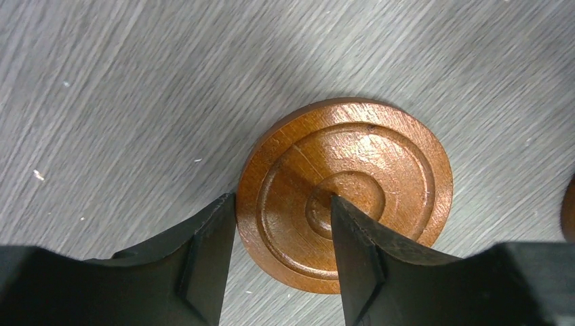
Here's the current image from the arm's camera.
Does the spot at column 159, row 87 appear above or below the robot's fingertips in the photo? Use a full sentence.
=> The spot at column 159, row 87 appears above the robot's fingertips in the photo.
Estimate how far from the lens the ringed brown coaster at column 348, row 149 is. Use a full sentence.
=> The depth of the ringed brown coaster at column 348, row 149 is 13.6 cm.
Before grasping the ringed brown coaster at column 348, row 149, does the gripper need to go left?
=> no
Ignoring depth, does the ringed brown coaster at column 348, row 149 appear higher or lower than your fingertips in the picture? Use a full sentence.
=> In the picture, the ringed brown coaster at column 348, row 149 appears higher than the fingertips.
